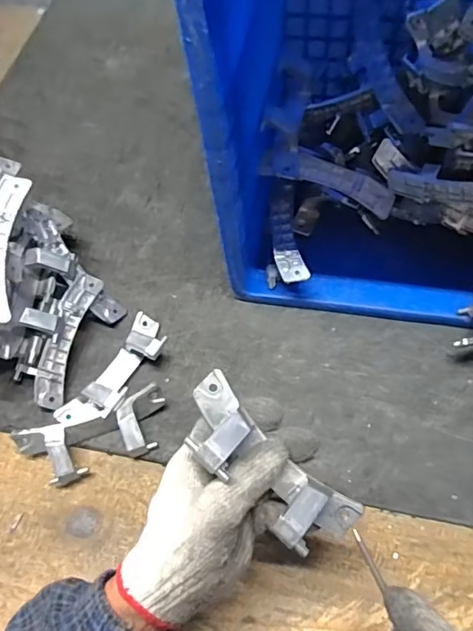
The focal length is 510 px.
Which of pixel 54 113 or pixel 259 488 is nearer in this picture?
pixel 259 488

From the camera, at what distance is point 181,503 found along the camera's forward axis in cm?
33.3

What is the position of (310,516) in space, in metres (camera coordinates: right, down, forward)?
(0.050, 0.135, 0.327)

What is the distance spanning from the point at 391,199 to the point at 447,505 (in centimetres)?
33.1

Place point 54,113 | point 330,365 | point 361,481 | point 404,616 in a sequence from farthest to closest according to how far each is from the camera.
point 54,113 → point 330,365 → point 361,481 → point 404,616

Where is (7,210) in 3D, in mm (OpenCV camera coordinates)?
(-230, -104, 538)

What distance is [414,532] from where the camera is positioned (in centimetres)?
45.6

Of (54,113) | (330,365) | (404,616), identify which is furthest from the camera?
(54,113)

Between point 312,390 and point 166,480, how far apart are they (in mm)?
240

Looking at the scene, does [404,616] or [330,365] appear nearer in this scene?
[404,616]

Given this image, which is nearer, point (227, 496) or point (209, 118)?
point (227, 496)

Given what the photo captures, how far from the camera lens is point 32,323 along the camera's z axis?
538 mm

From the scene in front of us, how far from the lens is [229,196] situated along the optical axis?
0.478 meters

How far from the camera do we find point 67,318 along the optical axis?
0.570 metres

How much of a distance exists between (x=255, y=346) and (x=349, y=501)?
0.837 feet

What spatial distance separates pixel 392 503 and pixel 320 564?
0.091 meters

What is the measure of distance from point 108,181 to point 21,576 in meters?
0.505

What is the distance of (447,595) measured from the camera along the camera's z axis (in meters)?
0.423

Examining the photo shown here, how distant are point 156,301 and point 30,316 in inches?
5.79

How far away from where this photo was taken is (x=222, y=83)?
1.295 ft

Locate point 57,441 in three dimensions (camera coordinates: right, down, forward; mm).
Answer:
(-176, 125, 500)

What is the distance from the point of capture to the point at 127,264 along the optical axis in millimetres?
657

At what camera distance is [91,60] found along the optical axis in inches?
34.60
